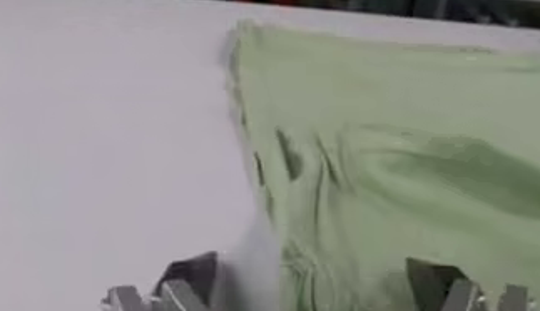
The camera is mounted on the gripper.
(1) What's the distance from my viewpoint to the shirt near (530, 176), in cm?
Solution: 29.8 centimeters
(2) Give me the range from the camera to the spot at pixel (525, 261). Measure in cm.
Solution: 27.0 centimeters
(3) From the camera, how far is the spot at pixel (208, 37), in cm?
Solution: 44.7 centimeters
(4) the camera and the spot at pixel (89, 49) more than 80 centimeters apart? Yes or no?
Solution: No
